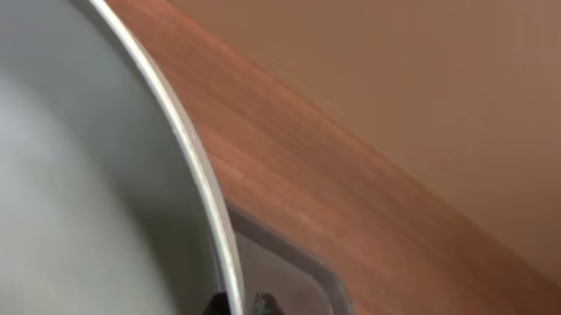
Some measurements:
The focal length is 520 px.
Okay, the spot at pixel (151, 176) versus the spot at pixel (477, 211): which one's closer to the camera? the spot at pixel (151, 176)
Of the spot at pixel (137, 304) and the spot at pixel (485, 10), is the latter farther from the camera? yep
What depth would a depth sensor at the camera report for the spot at pixel (404, 46), in m? 0.571 m
What depth would a depth sensor at the camera report for the spot at pixel (328, 206), in m? 0.565 m
What distance separates the spot at pixel (186, 73) from the spot at pixel (137, 304), in m? 0.428 m
How far does the camera sit from the spot at pixel (186, 73), in m? 0.520 m
Could you work out the distance between the spot at pixel (477, 211) and the spot at pixel (404, 46), in m? 0.302 m
